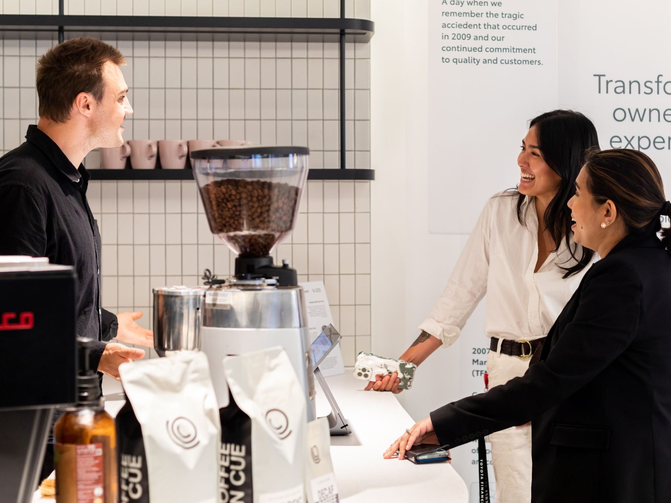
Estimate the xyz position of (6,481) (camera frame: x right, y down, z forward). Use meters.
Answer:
(-0.32, 0.22, 0.70)

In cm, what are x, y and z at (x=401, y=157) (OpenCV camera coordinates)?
(28, -40, 310)

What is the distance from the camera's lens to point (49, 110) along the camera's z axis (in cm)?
192

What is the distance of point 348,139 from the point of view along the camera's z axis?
309 centimetres

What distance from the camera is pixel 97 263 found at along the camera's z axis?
76.6 inches

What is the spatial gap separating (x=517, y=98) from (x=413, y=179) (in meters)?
0.53

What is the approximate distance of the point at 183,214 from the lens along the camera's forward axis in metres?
3.02

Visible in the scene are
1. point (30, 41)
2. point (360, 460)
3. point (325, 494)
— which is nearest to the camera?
point (325, 494)

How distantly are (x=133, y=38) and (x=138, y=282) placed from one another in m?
1.01

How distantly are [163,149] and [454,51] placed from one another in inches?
48.6

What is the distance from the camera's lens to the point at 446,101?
116 inches

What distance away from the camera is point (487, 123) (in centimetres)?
295

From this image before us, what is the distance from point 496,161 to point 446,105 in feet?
1.01

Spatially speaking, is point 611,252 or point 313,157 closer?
point 611,252

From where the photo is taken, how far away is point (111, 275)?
3009 mm

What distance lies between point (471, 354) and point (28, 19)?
218 centimetres

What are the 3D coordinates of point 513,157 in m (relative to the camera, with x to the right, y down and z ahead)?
(0.72, -0.38, 2.95)

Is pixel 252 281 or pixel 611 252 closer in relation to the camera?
pixel 252 281

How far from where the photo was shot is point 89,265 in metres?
1.87

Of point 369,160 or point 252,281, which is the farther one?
point 369,160

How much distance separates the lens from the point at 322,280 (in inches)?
122

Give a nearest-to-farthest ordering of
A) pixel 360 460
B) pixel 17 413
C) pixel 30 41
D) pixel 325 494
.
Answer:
pixel 17 413, pixel 325 494, pixel 360 460, pixel 30 41

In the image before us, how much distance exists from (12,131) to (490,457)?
2.37m
